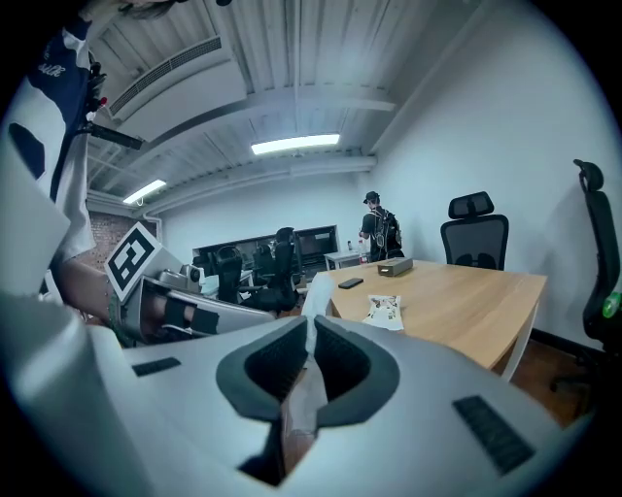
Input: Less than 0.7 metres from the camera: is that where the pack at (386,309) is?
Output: yep
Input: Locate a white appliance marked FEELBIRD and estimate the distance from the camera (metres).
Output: This photo doesn't show any white appliance marked FEELBIRD.
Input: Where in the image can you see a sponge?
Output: There isn't a sponge in this view.
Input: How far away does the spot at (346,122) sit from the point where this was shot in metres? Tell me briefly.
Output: Roughly 2.05 metres from the viewpoint.
